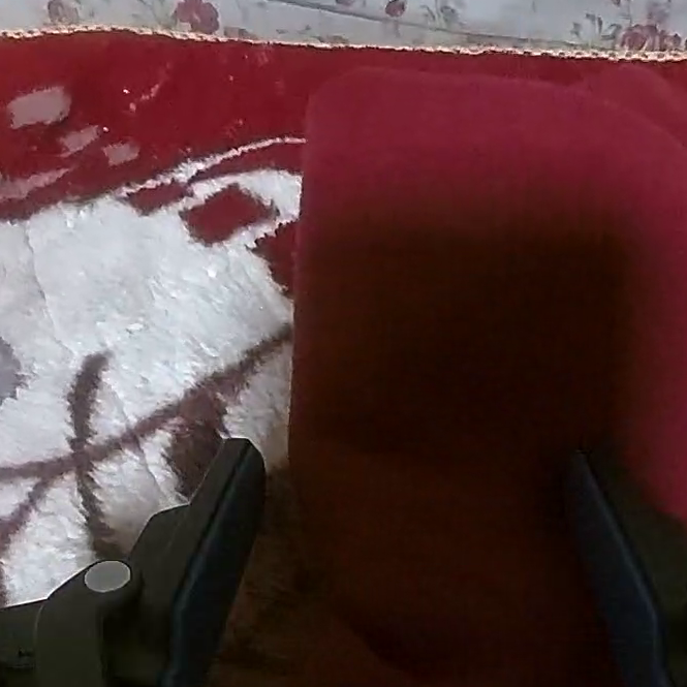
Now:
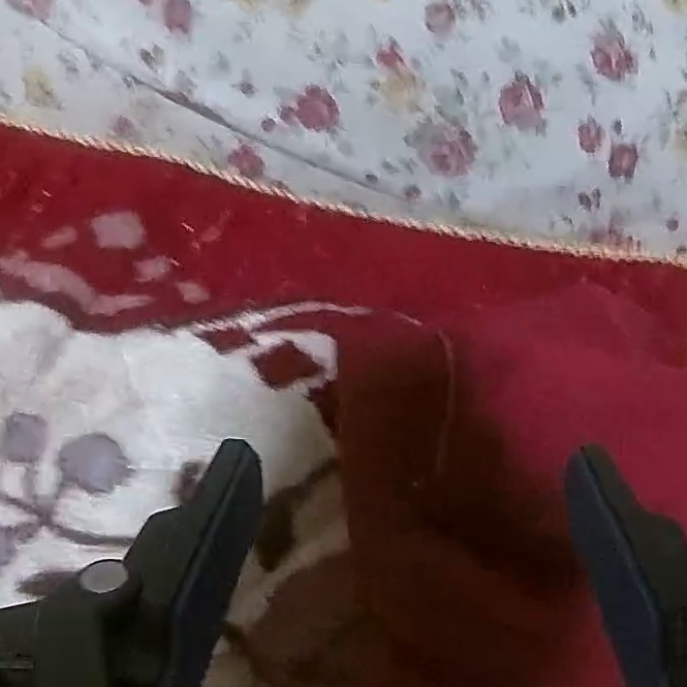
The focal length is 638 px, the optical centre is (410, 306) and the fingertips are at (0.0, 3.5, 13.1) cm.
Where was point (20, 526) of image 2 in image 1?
out of view
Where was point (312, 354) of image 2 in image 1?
[262, 196]
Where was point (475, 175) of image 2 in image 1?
out of view
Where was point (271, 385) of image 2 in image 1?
[205, 242]
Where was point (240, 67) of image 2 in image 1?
out of view
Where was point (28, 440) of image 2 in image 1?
out of view
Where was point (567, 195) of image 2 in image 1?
out of view
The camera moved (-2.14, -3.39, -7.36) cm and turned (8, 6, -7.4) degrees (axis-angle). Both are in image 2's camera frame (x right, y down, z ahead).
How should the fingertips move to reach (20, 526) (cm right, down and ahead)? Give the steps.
Same point in image 1: out of view, so can't triangulate
Depth by eye ≈ 17.6 cm
Right of the camera ≈ -13.1 cm
Down from the camera ≈ 7.4 cm
Offset = (right, down, depth) - fingertips = (-13.1, 7.4, 17.6) - (0.0, 3.5, 13.1) = (-13.1, 3.9, 4.5) cm
Would closing now pinch that exact spot? no
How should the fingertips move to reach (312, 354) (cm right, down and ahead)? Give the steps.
Same point in image 1: (262, 196)
Lens distortion: small
With the camera's turn undone = (262, 196) rotated by (-8, -6, 7.4) degrees = (203, 261)
Shift in x = 203 - 312 = -109 px
Pixels from centre = 203 - 410 = -207 px
Depth = (focal length · move right - pixels from centre · move ahead) / shift = (638 · (-2.14) - (-207) · (-7.36)) / (-109) = (-1365.32 - 1523.52) / (-109) = -2888.84 / (-109) = 26.5 cm
Right of the camera = (x - centre x) · depth / focal length = (312 - 410) · 26.5 / 638 = -4.1 cm
Down from the camera = (y - centre y) · depth / focal length = (354 - 306) · 26.5 / 638 = 2.0 cm
Offset = (right, down, depth) - fingertips = (-4.1, 2.0, 26.5) - (0.0, 3.5, 13.1) = (-4.1, -1.5, 13.4) cm
Would closing now pinch that exact spot? no
